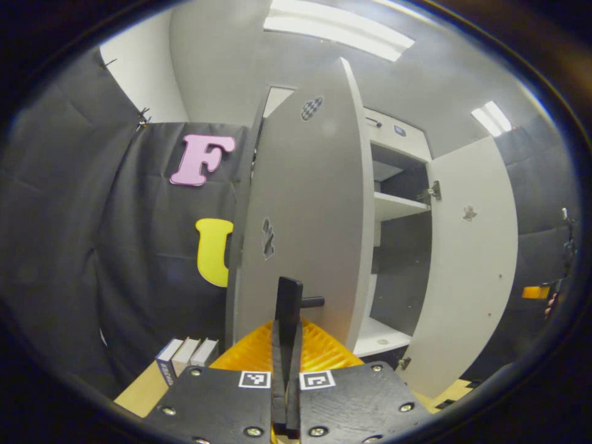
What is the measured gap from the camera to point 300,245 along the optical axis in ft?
0.595

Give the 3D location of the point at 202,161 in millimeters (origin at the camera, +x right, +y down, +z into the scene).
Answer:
(-429, -320, 801)

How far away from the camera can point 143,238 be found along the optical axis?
0.644 m

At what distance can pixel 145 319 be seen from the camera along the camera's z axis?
567 mm

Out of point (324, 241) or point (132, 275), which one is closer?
point (324, 241)

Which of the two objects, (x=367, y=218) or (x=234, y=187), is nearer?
(x=367, y=218)

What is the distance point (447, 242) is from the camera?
405mm

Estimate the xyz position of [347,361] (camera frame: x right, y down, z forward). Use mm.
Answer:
(27, 78, 71)

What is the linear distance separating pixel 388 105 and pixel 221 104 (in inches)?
65.63

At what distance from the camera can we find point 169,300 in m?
0.634

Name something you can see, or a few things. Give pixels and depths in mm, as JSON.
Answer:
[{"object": "pale shoe cabinet", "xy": [393, 206], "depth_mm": 474}]

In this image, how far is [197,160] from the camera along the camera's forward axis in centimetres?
79.4

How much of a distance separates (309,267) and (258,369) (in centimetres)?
10.7

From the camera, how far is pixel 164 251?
671mm

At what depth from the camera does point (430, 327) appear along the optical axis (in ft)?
1.237

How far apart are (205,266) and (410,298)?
2.502 ft

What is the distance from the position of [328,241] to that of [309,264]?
0.100ft

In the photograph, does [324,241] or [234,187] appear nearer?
[324,241]
